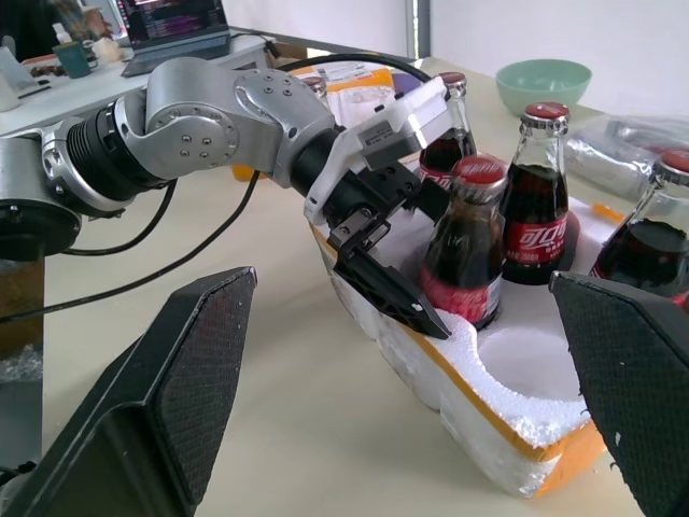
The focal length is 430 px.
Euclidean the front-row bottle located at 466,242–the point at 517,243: 2.6 inches
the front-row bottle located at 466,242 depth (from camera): 10.1 inches
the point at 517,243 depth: 11.8 inches
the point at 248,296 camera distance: 3.8 inches
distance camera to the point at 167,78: 9.7 inches
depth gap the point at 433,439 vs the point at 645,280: 2.5 inches
